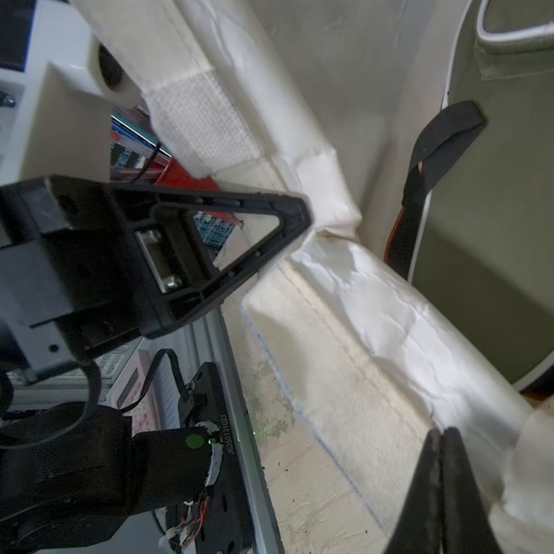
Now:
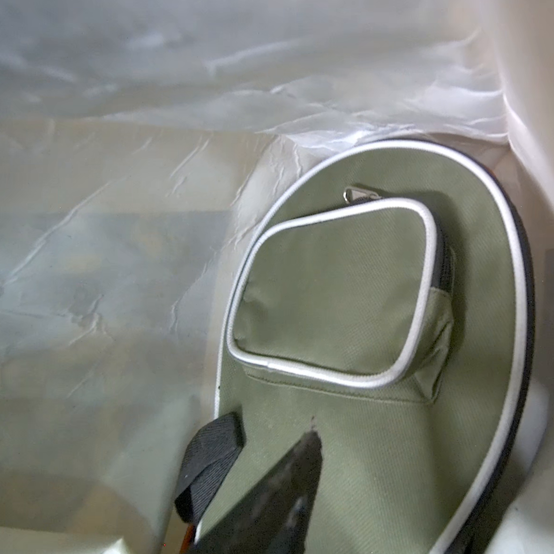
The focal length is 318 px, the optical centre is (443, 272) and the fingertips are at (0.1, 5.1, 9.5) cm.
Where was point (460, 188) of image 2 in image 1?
out of view
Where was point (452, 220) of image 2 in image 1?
out of view
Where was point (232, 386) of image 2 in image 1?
[463, 89]
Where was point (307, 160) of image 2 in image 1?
out of view
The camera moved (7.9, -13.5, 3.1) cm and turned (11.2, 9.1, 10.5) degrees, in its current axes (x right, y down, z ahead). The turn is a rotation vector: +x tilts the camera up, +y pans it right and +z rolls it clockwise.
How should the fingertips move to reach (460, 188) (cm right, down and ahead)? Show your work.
In image 1: out of view, so can't triangulate
Estimated depth ≈ 14.1 cm
Right of the camera ≈ 0.7 cm
Down from the camera ≈ -3.5 cm
From the fingertips = (right, down, depth) - fingertips = (0.7, -3.5, 14.1) - (0.1, 5.1, 9.5) = (0.6, -8.6, 4.6) cm
Is that point where the fingertips would close? no
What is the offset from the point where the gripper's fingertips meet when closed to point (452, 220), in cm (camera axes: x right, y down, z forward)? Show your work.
In image 1: out of view, so can't triangulate
Estimated depth ≈ 14.1 cm
Right of the camera ≈ 0.4 cm
Down from the camera ≈ -2.1 cm
From the fingertips = (right, down, depth) - fingertips = (0.4, -2.1, 14.1) - (0.1, 5.1, 9.5) = (0.3, -7.2, 4.6) cm
Is that point where the fingertips would close? no
